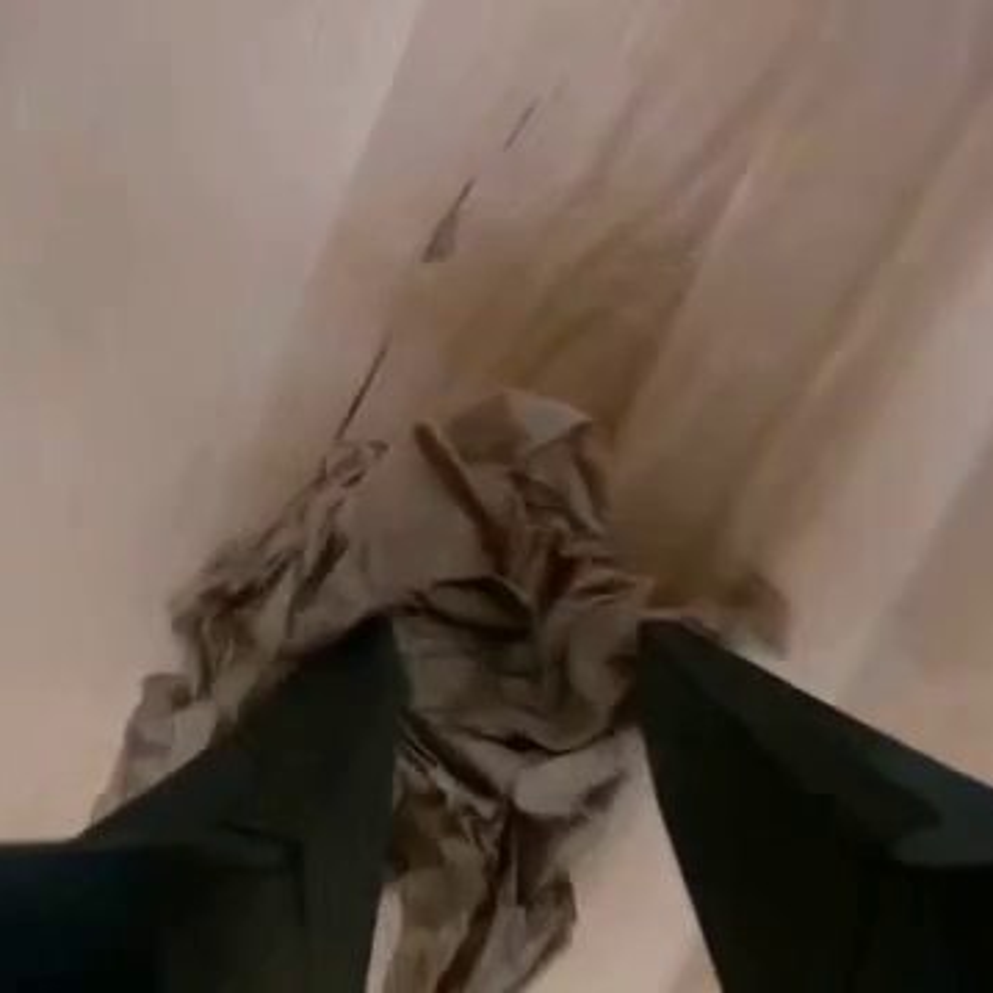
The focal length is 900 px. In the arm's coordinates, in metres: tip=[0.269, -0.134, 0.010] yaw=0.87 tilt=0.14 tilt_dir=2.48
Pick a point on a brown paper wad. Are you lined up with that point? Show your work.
Brown paper wad: at (479, 596)
Where the gripper would land: (527, 659)
Error right in the image ≈ -0.006 m
Error up in the image ≈ 0.008 m
Image right, in the arm's axes = (cos(yaw), sin(yaw)) = (cos(0.87), sin(0.87)) = (0.645, 0.764)
Image up, in the arm's axes = (-sin(yaw), cos(yaw)) = (-0.764, 0.645)
Move = error right × image right + error up × image up = -0.006 × (0.645, 0.764) + 0.008 × (-0.764, 0.645) = (-0.010, 0.001) m
Target = tip + move = (0.269, -0.134) + (-0.010, 0.001) = (0.259, -0.133) m
Distance to move = √((-0.010)² + 0.001²) = 0.010 m
Lined up (within 0.02 m)? 0.010 < 0.02, so yes
